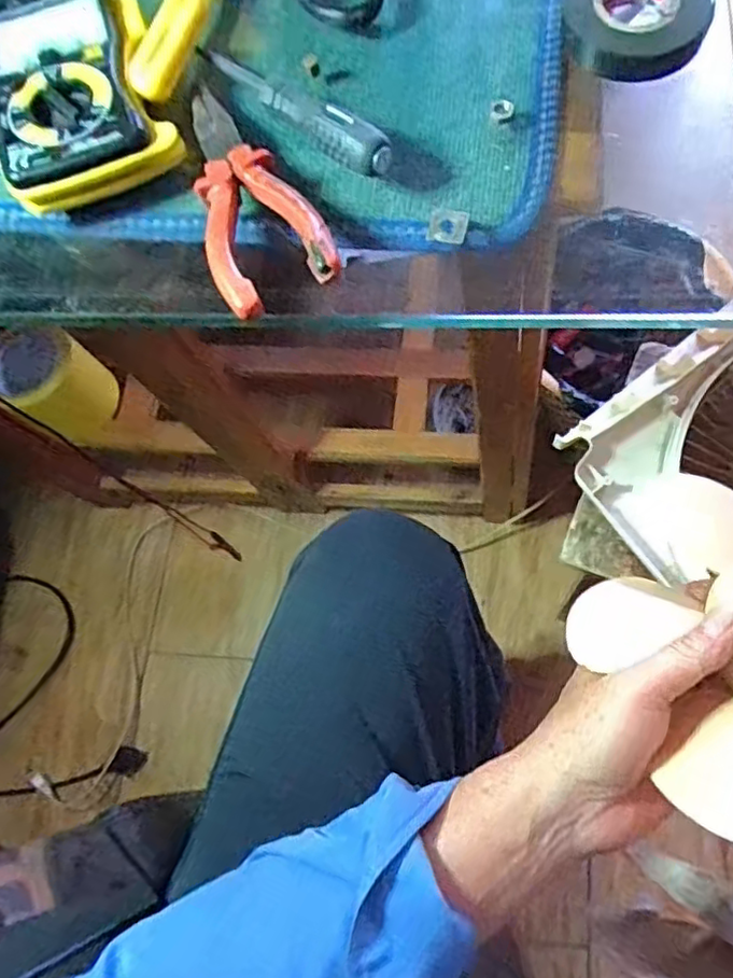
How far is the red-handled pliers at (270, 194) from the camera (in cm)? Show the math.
Edges: (202, 86), (245, 320)
Physical size across the line of sight ≈ 10.7 cm
Size in pixels = √((245 - 202)² + (320 - 86)²) = 238 px
Focal length ≈ 690 px
Distance = focal length · physical size / size in pixels = 690 · 10.7 / 238 = 31.0 cm
